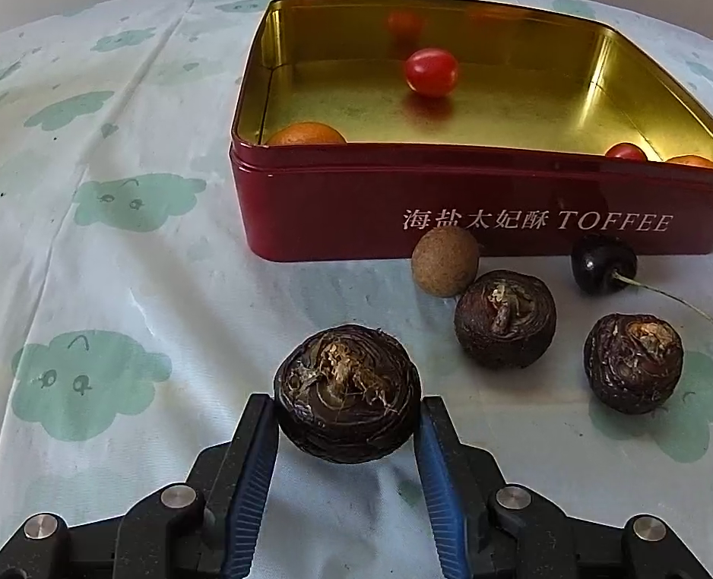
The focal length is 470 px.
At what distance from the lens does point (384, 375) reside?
11.3 centimetres

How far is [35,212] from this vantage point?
0.194 metres

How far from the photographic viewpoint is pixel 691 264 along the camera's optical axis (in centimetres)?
18.6

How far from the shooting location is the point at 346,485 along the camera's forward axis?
0.412 ft

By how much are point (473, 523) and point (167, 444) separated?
0.098 metres

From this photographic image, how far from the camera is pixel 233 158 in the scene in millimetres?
148

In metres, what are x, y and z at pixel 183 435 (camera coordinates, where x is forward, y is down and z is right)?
(0.133, 0.045, -0.053)

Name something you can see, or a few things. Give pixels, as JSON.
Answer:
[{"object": "water chestnut", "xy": [347, 405]}]

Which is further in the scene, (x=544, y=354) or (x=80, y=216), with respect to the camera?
(x=80, y=216)

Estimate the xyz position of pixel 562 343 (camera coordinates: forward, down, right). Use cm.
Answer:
(15.8, 1.9, 7.5)

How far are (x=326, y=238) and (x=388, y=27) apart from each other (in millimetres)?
183

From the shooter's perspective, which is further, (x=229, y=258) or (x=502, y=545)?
(x=229, y=258)

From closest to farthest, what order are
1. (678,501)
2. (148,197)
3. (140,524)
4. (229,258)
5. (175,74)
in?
(140,524)
(678,501)
(229,258)
(148,197)
(175,74)

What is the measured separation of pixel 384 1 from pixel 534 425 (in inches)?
10.05

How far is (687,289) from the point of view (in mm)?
176

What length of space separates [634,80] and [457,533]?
302mm

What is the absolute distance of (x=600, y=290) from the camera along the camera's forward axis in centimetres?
16.5

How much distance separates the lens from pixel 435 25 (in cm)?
26.8
